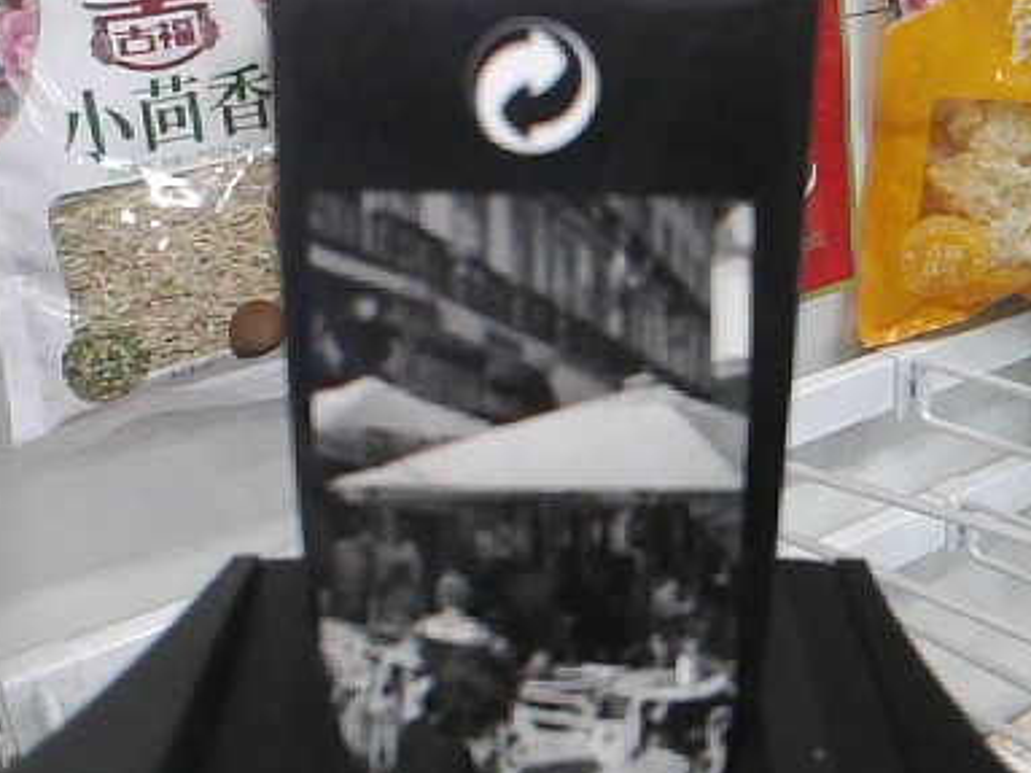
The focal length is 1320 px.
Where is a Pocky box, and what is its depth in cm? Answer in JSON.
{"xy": [547, 68], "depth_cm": 7.3}
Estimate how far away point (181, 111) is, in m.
0.437
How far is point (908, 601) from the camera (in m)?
0.798
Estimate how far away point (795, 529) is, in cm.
72.2
